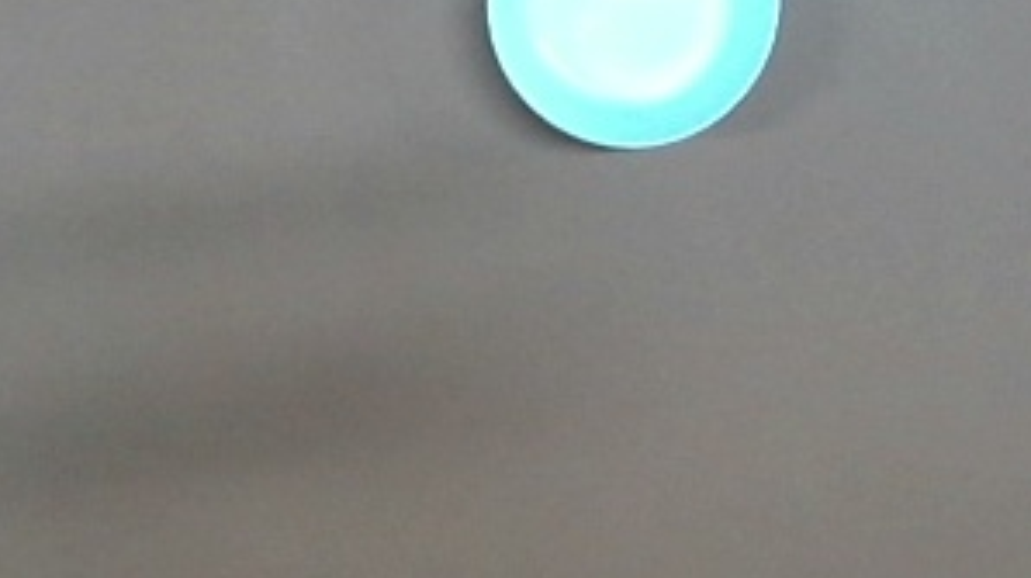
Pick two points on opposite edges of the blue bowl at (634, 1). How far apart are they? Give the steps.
Physical size ≈ 12.6 cm
Opposite edges: (486, 3), (780, 3)
Apparent size = 780 − 486 = 294 px
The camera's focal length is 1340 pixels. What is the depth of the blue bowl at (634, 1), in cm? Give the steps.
Distance = focal length × physical size / apparent size = 1340 × 12.6 / 294 = 57.4 cm
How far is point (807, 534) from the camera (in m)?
0.63
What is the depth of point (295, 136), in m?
0.61
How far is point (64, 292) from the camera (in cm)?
62.9
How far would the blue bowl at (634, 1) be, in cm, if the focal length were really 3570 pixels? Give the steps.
Distance = focal length × physical size / apparent size = 3570 × 12.6 / 294 = 153.0 cm
